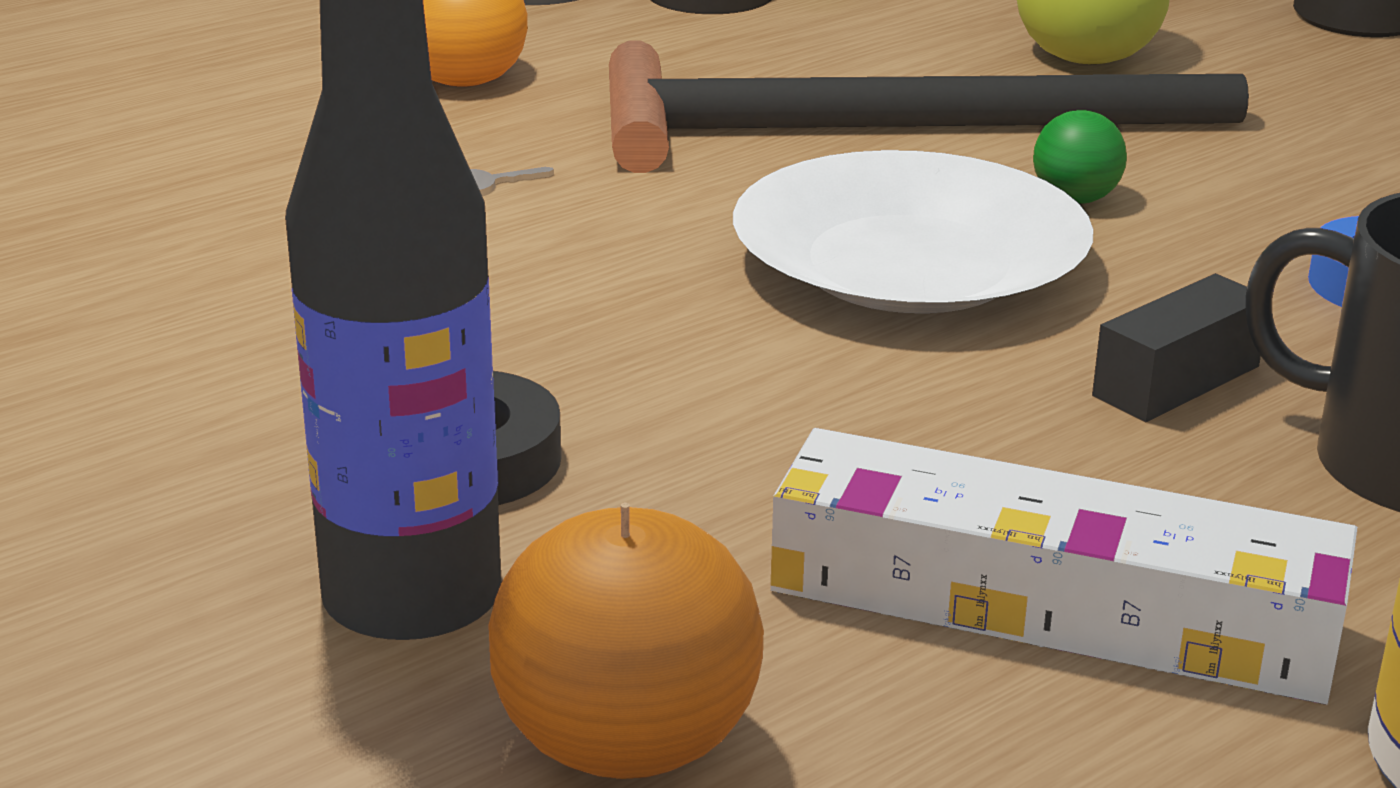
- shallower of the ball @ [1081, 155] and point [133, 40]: ball @ [1081, 155]
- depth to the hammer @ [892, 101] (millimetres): 1041
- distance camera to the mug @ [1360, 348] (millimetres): 743
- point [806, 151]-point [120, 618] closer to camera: point [120, 618]
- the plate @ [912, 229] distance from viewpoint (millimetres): 944
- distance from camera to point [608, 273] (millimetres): 911
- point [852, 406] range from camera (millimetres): 813
